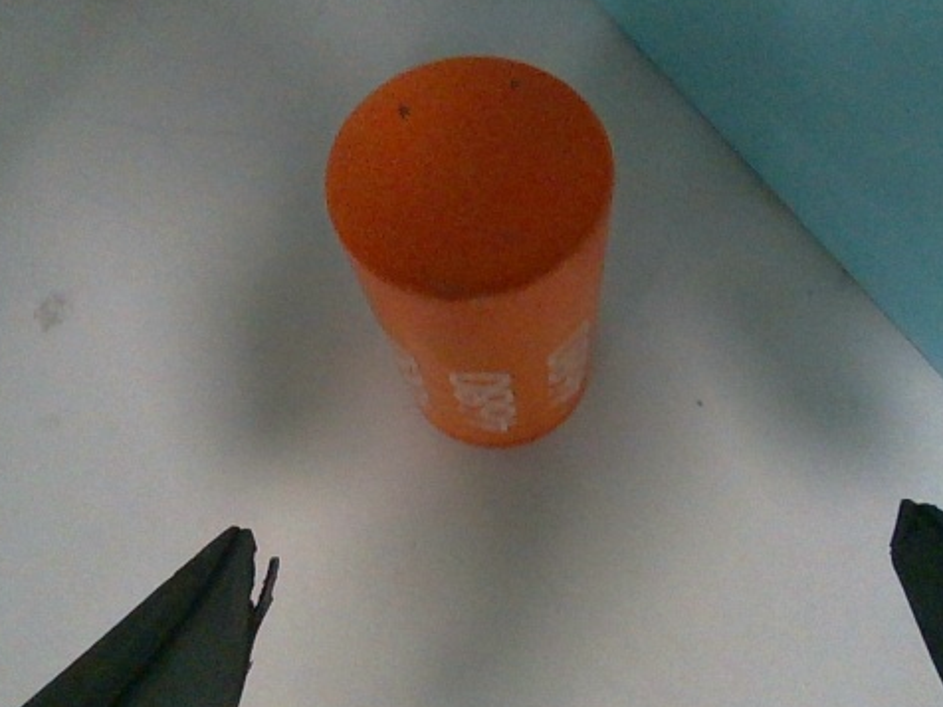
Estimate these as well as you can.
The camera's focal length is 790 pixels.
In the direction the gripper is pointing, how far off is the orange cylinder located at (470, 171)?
Something like 1.7 in.
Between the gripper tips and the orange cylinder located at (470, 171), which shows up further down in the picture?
In the picture, the gripper tips appear further down.
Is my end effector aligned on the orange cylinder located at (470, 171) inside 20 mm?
no
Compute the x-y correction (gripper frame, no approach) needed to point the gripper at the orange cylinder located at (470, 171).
You'd move 0.4 in to the left and 1.3 in up.
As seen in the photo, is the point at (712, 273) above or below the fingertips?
In the photo, the point at (712, 273) is above the fingertips.
